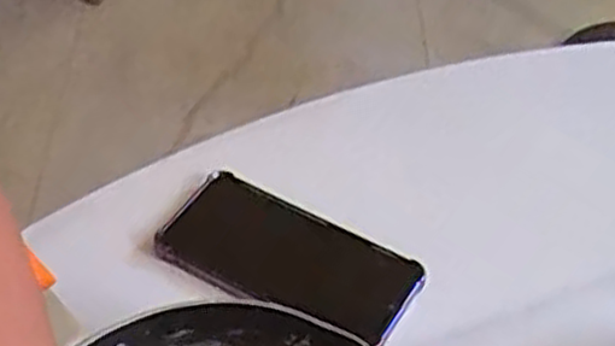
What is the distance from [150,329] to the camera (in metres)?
0.422

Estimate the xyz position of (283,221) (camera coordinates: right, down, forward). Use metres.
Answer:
(-0.016, 0.032, 0.578)

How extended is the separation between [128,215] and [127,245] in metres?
0.019

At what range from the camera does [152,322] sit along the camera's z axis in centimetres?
42.0

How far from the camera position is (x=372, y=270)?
55.3 centimetres

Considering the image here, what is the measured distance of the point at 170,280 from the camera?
545 mm

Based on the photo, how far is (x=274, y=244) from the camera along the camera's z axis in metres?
0.560

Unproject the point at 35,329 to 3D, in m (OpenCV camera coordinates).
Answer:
(-0.098, 0.056, 0.311)

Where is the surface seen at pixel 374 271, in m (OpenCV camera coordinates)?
(0.042, 0.063, 0.552)

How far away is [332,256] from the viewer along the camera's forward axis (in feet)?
1.838

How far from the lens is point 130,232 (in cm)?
55.3

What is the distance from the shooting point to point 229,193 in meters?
0.586

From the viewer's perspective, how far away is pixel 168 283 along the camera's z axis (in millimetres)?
545

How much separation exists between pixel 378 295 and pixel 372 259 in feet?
0.093
